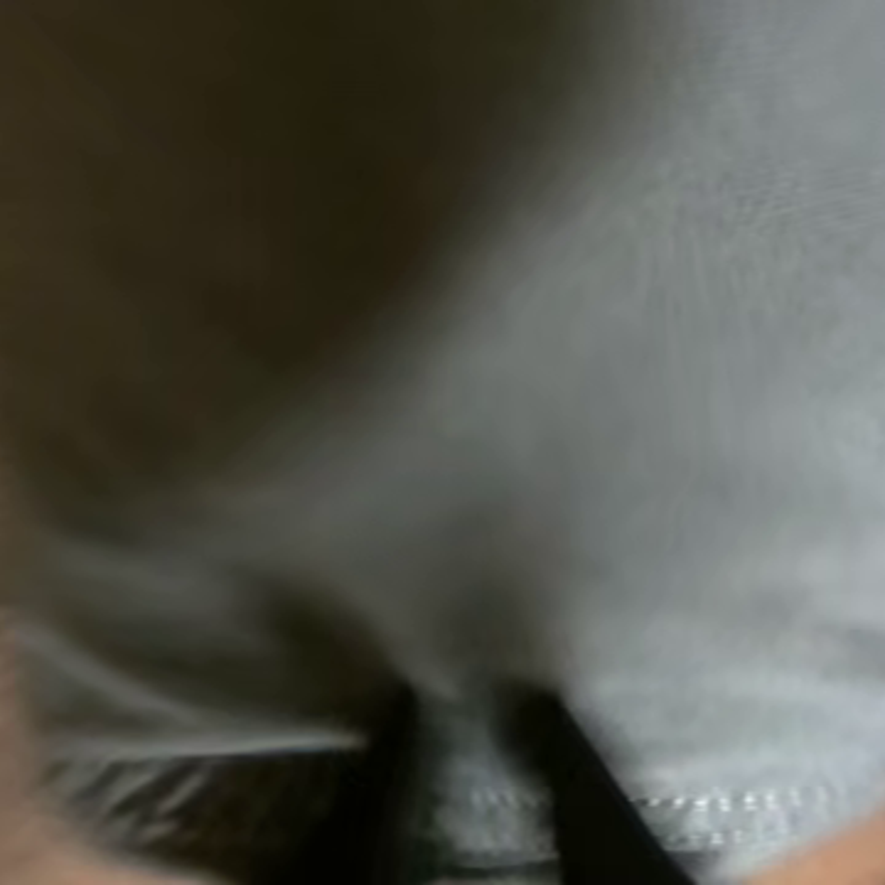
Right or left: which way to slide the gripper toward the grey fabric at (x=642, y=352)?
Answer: Right.
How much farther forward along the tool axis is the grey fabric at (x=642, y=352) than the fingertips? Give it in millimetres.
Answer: 39mm.
